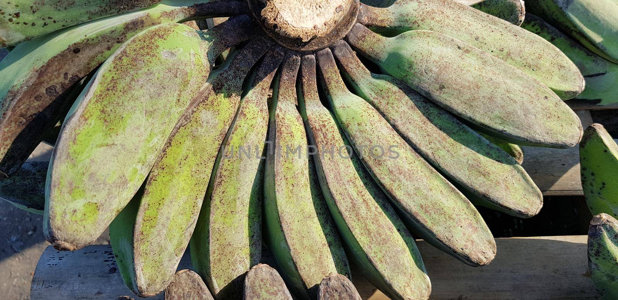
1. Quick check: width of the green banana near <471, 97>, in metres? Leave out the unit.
0.039
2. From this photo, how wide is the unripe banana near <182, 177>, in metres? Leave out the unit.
0.031
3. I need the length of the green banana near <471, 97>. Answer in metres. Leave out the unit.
0.145
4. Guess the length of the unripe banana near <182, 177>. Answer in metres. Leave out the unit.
0.153
